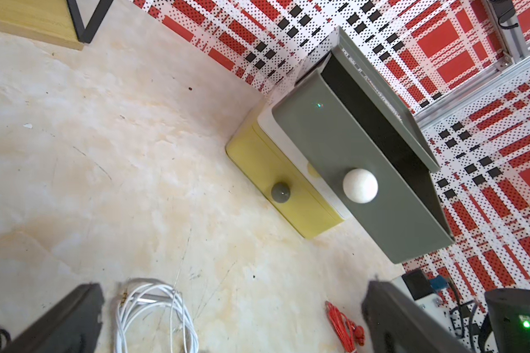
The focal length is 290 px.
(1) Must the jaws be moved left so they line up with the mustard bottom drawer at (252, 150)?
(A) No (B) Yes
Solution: A
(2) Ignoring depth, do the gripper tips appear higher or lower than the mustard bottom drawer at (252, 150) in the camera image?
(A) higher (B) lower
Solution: B
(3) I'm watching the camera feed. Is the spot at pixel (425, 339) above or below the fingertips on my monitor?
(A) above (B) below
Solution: B
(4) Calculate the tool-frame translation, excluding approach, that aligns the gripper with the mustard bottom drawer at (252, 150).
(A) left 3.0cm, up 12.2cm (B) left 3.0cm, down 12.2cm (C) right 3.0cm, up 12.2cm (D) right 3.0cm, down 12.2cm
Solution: D
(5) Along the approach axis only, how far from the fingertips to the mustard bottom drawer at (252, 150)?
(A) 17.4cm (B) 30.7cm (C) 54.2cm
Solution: B
